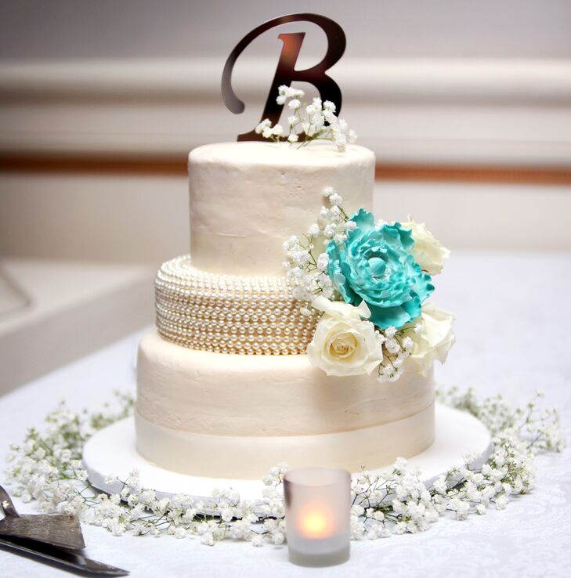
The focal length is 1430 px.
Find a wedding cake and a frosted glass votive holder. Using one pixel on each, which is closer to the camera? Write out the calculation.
Wedding cake: pixel (286, 320), depth ≈ 118.5 cm
Frosted glass votive holder: pixel (318, 515), depth ≈ 105.0 cm
Comparison: 105.0 < 118.5
Closer: frosted glass votive holder
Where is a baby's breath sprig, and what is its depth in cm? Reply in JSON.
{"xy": [314, 253], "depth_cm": 118.7}
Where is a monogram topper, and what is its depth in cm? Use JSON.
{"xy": [289, 66], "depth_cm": 129.1}
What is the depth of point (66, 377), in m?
1.64
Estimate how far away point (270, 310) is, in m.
1.18
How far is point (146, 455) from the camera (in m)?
1.24
